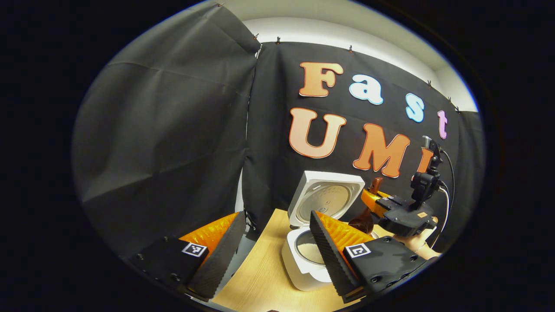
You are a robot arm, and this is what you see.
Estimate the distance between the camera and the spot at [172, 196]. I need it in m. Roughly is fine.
0.39
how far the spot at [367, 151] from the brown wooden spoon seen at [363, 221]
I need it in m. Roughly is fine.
0.58
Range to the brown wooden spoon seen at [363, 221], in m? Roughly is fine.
0.24
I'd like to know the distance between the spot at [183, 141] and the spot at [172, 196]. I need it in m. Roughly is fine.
0.25
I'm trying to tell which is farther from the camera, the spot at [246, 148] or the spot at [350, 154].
spot at [246, 148]
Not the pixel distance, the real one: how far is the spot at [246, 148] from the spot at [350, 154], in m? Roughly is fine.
0.65
